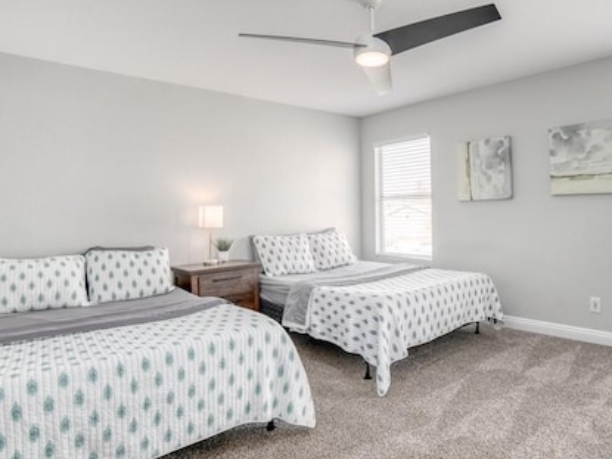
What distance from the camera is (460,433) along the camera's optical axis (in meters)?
2.20

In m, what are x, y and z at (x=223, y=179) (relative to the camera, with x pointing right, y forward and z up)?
(-0.81, 4.75, 0.50)

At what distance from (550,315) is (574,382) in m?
1.22

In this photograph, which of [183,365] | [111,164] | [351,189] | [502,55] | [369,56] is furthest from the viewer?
[351,189]

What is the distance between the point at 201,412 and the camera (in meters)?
2.15

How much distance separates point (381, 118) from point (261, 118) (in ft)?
4.90

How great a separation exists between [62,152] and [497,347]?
3934mm

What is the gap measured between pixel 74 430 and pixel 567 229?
12.5ft

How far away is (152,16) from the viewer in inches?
120

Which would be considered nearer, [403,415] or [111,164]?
[403,415]

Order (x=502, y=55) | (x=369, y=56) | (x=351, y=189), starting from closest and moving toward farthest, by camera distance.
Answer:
(x=369, y=56) < (x=502, y=55) < (x=351, y=189)

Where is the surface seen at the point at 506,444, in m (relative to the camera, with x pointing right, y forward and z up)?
(1.01, 2.05, -1.08)

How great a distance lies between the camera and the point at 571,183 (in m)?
3.64

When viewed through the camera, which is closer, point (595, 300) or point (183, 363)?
point (183, 363)

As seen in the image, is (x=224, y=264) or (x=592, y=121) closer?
(x=592, y=121)

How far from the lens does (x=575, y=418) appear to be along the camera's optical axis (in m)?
2.24

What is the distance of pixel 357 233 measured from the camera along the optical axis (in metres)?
5.80

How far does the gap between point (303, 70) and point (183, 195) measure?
5.40ft

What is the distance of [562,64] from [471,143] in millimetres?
1096

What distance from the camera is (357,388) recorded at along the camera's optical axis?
9.57ft

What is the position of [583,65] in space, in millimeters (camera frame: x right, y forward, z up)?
(2373, 3591, 1402)

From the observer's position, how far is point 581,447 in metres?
1.95

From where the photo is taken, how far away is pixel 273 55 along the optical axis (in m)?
3.62
